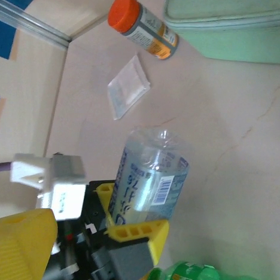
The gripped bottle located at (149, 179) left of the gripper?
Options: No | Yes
Yes
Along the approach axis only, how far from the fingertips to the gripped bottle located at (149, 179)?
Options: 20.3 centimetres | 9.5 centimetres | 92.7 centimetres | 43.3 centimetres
9.5 centimetres
